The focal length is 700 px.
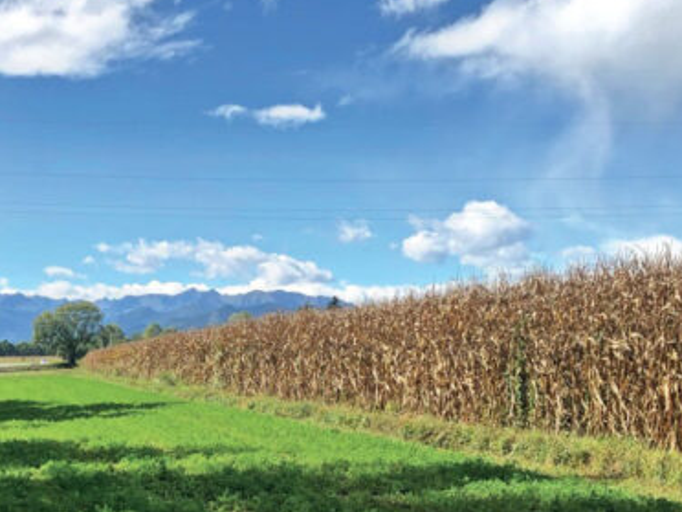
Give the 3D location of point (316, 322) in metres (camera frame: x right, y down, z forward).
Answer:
(-0.92, 2.52, 26.31)

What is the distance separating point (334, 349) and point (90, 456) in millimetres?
11397

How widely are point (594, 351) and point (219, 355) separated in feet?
74.8

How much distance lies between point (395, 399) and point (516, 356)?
17.2 ft

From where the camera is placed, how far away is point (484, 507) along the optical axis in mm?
8334

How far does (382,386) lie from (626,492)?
11652 millimetres

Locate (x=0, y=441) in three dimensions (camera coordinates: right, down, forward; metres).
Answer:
(-7.27, 3.98, 15.08)

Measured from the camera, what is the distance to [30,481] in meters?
10.4

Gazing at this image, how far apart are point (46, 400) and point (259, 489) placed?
70.2 feet

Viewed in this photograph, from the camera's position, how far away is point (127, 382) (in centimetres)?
4528

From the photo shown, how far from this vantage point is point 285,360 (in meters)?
26.9

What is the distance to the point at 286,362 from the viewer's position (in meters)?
26.7

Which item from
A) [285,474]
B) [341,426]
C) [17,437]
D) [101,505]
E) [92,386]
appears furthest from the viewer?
[92,386]

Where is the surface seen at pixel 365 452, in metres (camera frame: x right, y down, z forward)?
(0.47, 3.69, 12.92)

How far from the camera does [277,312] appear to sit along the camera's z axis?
105ft

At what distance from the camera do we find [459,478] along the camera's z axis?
34.1 ft

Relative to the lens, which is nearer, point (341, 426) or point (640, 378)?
point (640, 378)

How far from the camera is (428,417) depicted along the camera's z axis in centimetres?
1763

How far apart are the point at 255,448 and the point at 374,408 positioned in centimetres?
765

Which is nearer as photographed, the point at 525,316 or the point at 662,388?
the point at 662,388

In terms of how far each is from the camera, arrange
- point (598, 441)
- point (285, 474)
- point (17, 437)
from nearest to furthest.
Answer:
point (285, 474) → point (598, 441) → point (17, 437)

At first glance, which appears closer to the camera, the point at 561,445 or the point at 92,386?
the point at 561,445

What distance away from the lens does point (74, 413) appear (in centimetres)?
2180
